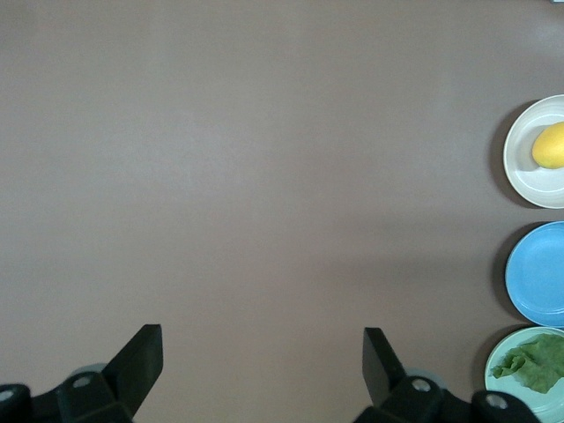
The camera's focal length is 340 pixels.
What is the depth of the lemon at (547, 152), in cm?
59.3
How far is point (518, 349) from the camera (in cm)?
64.3
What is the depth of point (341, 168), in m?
0.63
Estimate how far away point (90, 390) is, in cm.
10.0
